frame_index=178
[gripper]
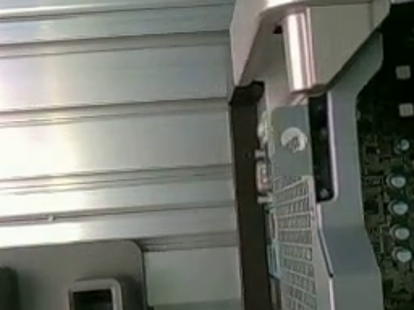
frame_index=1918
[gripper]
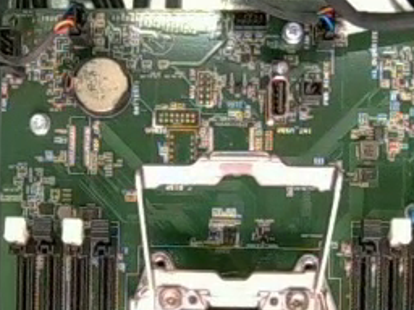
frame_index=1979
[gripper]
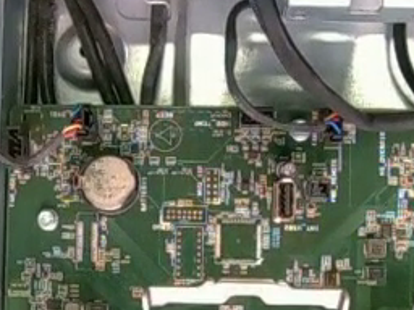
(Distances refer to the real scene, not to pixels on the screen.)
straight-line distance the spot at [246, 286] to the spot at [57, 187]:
9.5cm
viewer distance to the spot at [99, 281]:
24.2cm
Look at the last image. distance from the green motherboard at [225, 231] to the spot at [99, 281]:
5.2cm
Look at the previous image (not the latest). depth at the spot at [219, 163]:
23.8cm
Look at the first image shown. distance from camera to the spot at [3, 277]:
35.0cm
